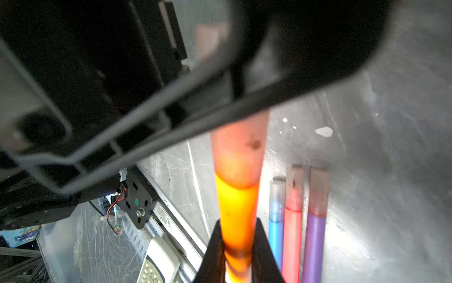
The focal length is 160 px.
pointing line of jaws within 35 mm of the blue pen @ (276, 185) no
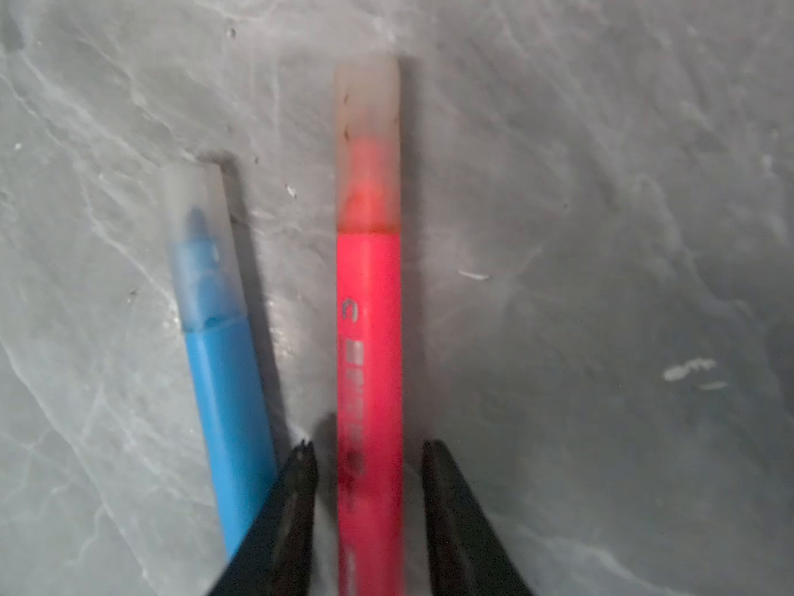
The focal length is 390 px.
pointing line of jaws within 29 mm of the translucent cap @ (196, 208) no
